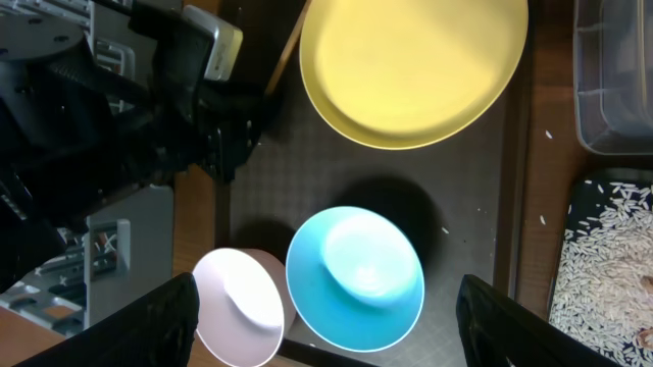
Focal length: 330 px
> Would the gripper have to move left to line up with the yellow plate at pixel (409,60)?
No
> gripper needs to avoid the light blue bowl at pixel (354,275) — move left or right?
left
> To get to the light blue bowl at pixel (354,275), what vertical direction in the photo does the yellow plate at pixel (409,60) need to move in?
down
> Picture the gripper moving 100 mm forward the way it points: would its fingertips end up past the yellow plate at pixel (409,60)?
No
